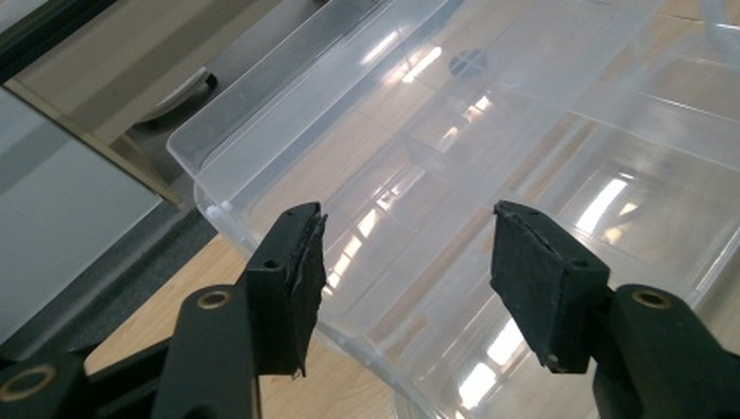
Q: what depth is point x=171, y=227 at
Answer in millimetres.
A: Roughly 1361 millimetres
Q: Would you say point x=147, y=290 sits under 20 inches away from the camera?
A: No
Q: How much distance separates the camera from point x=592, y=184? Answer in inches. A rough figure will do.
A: Roughly 13 inches
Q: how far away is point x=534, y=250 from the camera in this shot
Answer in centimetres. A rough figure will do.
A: Roughly 8 centimetres
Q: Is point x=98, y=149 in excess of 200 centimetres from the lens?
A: No
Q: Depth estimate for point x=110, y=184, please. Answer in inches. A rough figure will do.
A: Roughly 47 inches
